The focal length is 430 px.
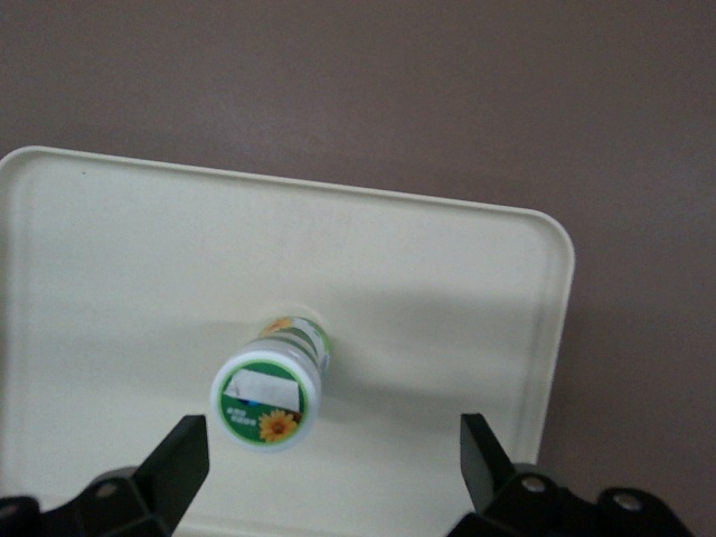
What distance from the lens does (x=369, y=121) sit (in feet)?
0.931

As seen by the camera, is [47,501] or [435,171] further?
[47,501]

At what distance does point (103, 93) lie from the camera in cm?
28.4

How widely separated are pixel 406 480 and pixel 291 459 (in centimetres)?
8.5

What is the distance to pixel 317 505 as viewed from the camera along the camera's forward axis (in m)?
0.313

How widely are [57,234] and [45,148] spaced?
5.7cm

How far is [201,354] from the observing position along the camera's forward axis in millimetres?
302

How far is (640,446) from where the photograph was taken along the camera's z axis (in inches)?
12.06

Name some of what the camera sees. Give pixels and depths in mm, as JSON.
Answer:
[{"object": "green gum", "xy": [270, 389], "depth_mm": 214}, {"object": "cream tray", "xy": [448, 291], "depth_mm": 294}]

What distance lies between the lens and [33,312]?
0.300 metres

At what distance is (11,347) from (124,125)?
176 mm

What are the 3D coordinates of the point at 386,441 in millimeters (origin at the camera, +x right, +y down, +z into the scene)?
(17, 123, 307)

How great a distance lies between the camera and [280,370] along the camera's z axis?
213mm

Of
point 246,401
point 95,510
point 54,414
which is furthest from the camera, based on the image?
point 54,414

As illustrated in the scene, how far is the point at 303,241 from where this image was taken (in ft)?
0.957

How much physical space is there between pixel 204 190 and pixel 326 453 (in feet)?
0.666

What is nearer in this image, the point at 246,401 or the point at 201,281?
the point at 246,401

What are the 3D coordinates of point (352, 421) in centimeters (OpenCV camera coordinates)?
(-0.7, 10.8, 30.6)
